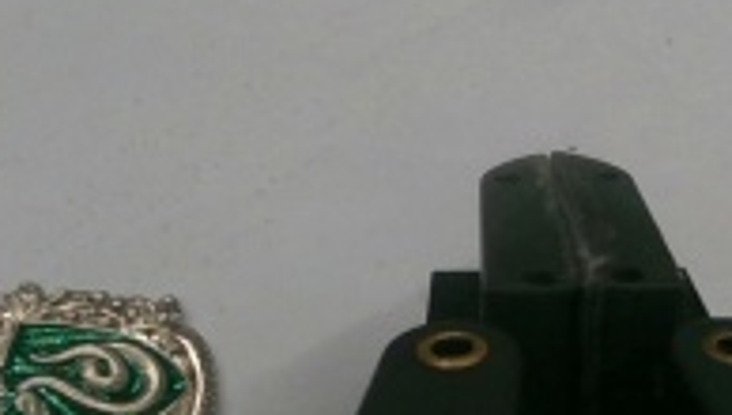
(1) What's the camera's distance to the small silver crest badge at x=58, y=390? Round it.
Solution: 12 cm
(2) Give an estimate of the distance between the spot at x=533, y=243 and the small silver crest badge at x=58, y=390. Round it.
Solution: 7 cm
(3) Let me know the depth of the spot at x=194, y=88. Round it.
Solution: 17 cm
